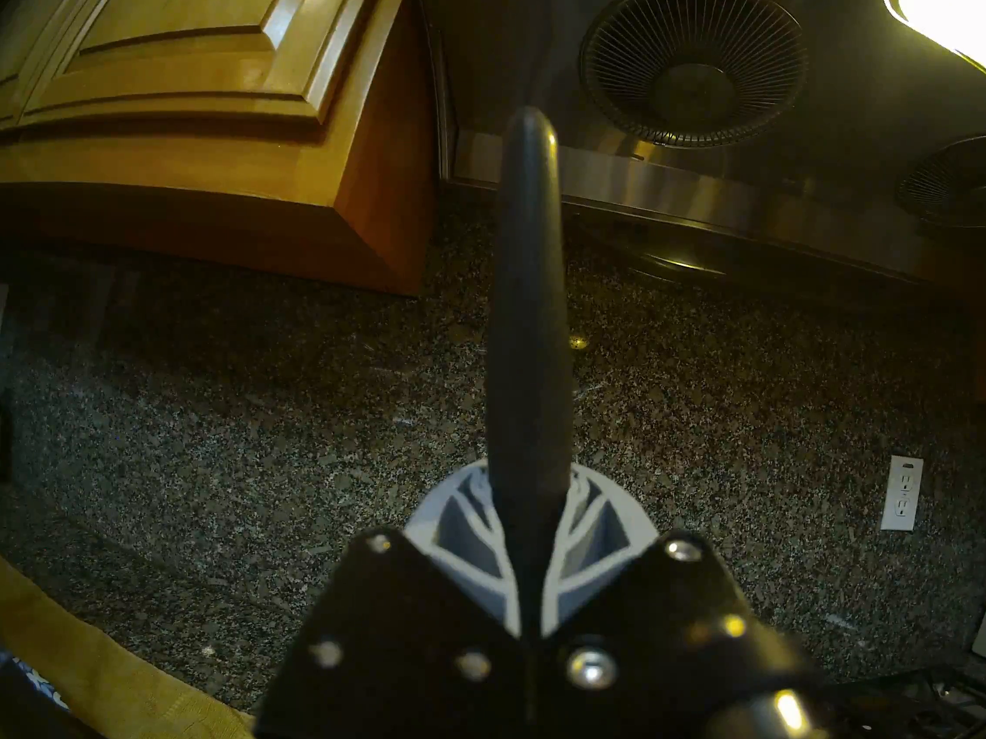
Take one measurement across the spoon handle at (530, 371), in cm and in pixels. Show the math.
Real size: about 2.1 cm
Edges: (486, 371), (572, 371)
Size in the image = 572 - 486 = 86 px
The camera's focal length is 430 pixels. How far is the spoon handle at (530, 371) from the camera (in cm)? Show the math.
Depth = focal length * real size / size in the image = 430 * 2.1 / 86 = 10.5 cm
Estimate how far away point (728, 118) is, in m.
0.40
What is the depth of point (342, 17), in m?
0.29
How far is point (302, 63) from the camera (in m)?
0.28
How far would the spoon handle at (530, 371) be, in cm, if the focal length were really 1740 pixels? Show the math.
Depth = focal length * real size / size in the image = 1740 * 2.1 / 86 = 42.5 cm
